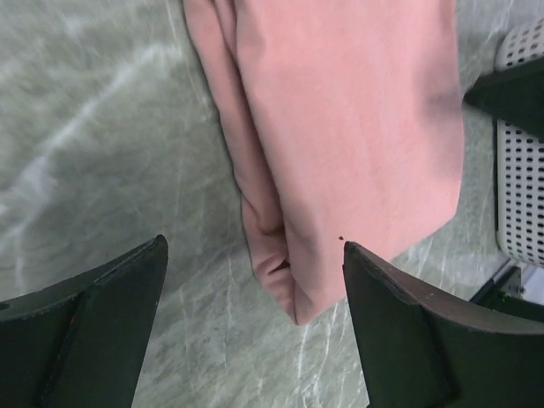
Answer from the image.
Estimate the real-world distance between the point at (133,185) and the point at (311,340).
1. 11.0 centimetres 2. 17.3 centimetres
2. 17.3 centimetres
Using depth, how far is the point at (477,157) from the point at (123,191)?
1. 82.8 centimetres 2. 40.8 centimetres
2. 40.8 centimetres
I need to know which is nearer the camera, the point at (266,365) or the point at (123,191).
1. the point at (123,191) 2. the point at (266,365)
1. the point at (123,191)
Quick one: the point at (133,185) nearer the lens than the point at (279,238)?
1. Yes 2. No
1. Yes
Camera distance of the point at (311,340)?
1. 25.7 centimetres 2. 53.9 centimetres 3. 17.8 centimetres 4. 37.2 centimetres
1. 25.7 centimetres
Hey, which is nearer the camera, the point at (477,157) or the point at (420,18)?
1. the point at (420,18) 2. the point at (477,157)
1. the point at (420,18)
Please compute the straight-line distance between the point at (279,238) and the point at (420,18).
1. 18.3 centimetres 2. 9.3 centimetres
1. 18.3 centimetres
